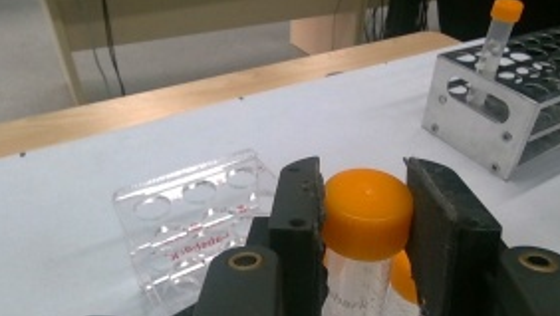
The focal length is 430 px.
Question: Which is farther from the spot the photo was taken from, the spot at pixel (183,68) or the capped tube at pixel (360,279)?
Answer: spot at pixel (183,68)

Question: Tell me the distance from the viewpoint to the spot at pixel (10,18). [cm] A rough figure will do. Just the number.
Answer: 280

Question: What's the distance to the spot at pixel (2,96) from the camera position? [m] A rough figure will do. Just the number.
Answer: 1.95

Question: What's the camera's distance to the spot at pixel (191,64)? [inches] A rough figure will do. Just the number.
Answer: 89

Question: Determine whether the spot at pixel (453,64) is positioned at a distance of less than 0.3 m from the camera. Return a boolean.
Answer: false

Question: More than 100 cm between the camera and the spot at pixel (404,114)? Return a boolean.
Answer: false

